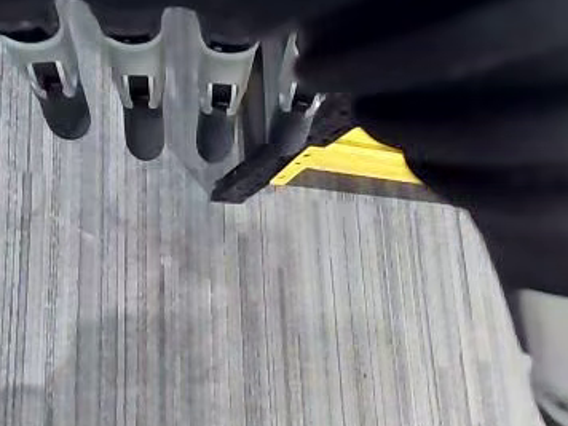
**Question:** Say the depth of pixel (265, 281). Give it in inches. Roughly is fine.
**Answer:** About 28 in.

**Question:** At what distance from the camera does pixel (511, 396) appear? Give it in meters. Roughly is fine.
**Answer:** It's roughly 0.90 m from the lens.

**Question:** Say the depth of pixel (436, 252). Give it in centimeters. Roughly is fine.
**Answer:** It's 89 cm away.

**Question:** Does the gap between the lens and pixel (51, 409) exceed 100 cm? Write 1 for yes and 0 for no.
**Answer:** 0

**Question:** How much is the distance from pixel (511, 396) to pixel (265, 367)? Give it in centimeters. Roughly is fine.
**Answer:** About 47 cm.

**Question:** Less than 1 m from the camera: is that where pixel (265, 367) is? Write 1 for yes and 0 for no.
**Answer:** 1

